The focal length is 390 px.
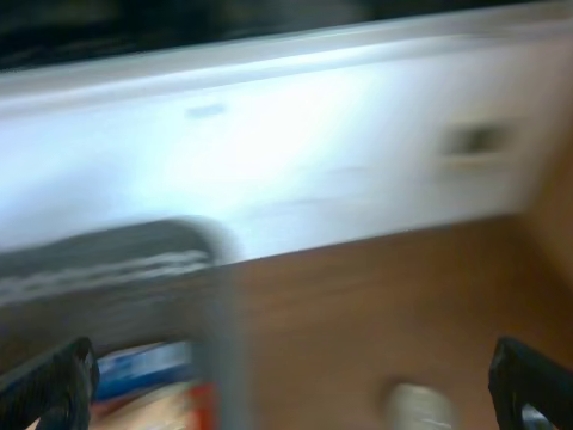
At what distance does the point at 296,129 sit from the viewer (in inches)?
21.49

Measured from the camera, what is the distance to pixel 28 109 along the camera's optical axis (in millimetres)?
454

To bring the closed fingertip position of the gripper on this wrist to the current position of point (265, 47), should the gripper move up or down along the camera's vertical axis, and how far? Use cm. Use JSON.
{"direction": "up", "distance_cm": 23.8}

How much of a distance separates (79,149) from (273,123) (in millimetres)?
256

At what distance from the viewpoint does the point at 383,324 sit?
64.1 centimetres

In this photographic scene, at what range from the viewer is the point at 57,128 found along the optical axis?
0.48 m

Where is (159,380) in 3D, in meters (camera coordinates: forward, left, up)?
(0.503, 0.164, -0.214)

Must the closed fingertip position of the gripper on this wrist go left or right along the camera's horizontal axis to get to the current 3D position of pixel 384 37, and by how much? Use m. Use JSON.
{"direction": "right", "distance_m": 0.120}

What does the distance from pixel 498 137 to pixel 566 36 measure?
0.550 ft

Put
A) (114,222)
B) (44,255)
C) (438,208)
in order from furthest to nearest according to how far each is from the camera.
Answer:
(438,208) → (114,222) → (44,255)

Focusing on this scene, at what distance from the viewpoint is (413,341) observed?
0.62m

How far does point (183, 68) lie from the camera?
455 millimetres

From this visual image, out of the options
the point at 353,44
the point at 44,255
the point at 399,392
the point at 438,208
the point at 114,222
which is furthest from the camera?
the point at 438,208

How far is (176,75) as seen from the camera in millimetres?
457

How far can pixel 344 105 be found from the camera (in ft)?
1.74

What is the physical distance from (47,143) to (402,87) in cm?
47.0

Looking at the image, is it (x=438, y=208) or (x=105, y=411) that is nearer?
(x=105, y=411)

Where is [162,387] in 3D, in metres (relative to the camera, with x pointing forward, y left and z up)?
(0.504, 0.160, -0.224)

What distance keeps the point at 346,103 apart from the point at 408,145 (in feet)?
0.47

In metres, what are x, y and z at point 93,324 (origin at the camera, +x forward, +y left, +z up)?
(0.534, 0.264, -0.150)

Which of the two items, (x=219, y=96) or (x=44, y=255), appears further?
(x=219, y=96)

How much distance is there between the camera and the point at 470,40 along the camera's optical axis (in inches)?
19.25

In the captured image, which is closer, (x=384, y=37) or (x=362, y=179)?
(x=384, y=37)

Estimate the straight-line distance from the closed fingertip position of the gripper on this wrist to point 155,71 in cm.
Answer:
43.9

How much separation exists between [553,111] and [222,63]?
528mm

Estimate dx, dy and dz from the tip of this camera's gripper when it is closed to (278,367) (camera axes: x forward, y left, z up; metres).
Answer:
(0.508, 0.014, -0.202)

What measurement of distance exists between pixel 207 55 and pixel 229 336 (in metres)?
0.32
